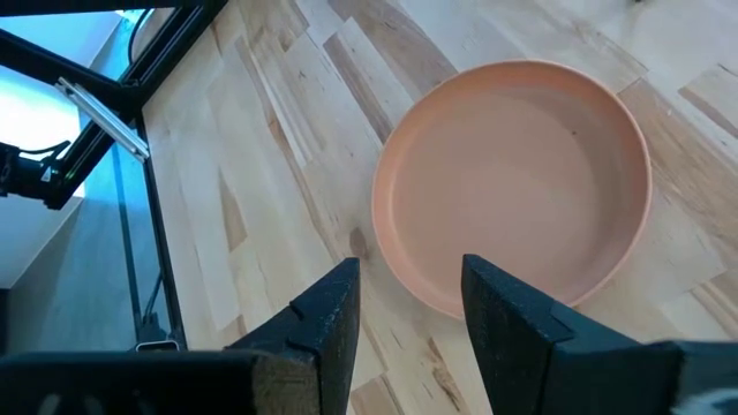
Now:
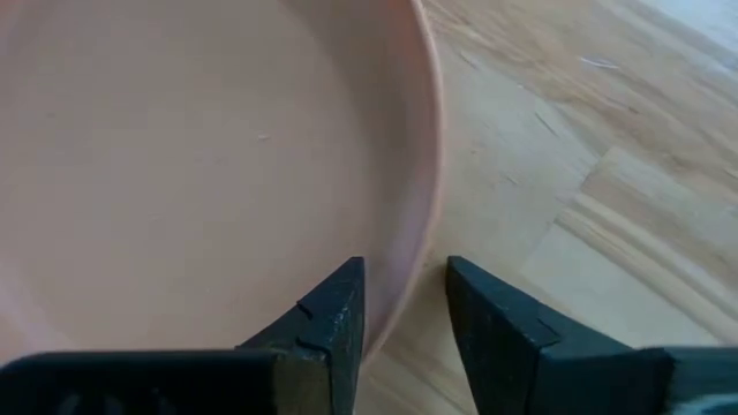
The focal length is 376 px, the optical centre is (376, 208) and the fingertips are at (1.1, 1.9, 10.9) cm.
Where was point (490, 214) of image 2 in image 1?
[653, 277]
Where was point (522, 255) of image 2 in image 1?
[663, 301]
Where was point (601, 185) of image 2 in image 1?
[722, 280]
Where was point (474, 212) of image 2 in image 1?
[644, 272]
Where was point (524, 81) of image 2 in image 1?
[696, 219]
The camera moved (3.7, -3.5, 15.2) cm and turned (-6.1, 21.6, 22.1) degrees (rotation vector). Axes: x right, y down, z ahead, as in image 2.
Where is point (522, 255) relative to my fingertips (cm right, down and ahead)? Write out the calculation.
Match in image 1: (663, 301)
Lens distortion: small
Without the rotation = (663, 301) rotated by (6.1, -21.6, -22.1) degrees = (487, 178)
Shift in y = 178 - 255 = -77 px
Pixels from centre = 178 - 208 = -30 px
Depth = (focal length · move down - pixels from centre · move ahead) / shift = (376 · (-3.5) - (-30) · 15.2) / (-77) = (-1316 - (-456)) / (-77) = -860 / (-77) = 11.2 cm
Right of the camera = (x - centre x) · depth / focal length = (522 - 376) · 11.2 / 376 = 4.3 cm
Down from the camera = (y - centre y) · depth / focal length = (255 - 208) · 11.2 / 376 = 1.4 cm
From the fingertips = (right, down, depth) - fingertips = (4.3, 1.4, 11.2) - (1.1, 1.9, 10.9) = (3.2, -0.5, 0.3) cm
Would the fingertips close on that exact spot? maybe
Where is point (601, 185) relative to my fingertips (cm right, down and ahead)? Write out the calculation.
Match in image 1: (722, 280)
Lens distortion: too large to triangulate
Depth ≈ 10.3 cm
Right of the camera = (x - centre x) · depth / focal length = (601 - 376) · 10.3 / 376 = 6.2 cm
Down from the camera = (y - centre y) · depth / focal length = (185 - 208) · 10.3 / 376 = -0.6 cm
From the fingertips = (right, down, depth) - fingertips = (6.2, -0.6, 10.3) - (1.1, 1.9, 10.9) = (5.1, -2.5, -0.6) cm
Would the fingertips close on that exact spot? no
